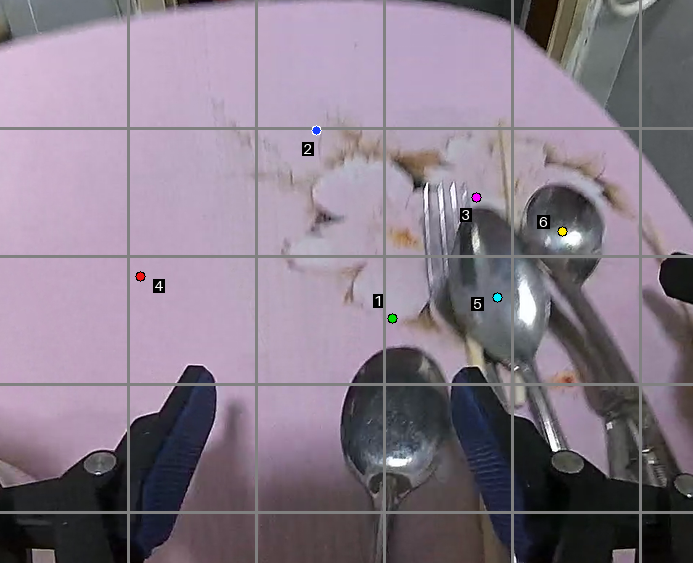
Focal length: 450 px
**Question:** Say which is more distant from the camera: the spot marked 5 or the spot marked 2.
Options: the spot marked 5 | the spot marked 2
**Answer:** the spot marked 2

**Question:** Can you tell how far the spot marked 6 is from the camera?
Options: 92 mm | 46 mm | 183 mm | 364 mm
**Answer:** 183 mm

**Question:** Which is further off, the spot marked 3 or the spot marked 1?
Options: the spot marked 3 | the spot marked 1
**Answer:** the spot marked 3

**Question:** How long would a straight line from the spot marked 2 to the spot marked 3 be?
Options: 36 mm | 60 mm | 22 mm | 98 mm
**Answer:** 98 mm

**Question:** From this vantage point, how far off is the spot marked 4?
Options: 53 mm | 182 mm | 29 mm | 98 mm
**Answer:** 182 mm

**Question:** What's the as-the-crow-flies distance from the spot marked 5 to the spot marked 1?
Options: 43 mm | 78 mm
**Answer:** 43 mm

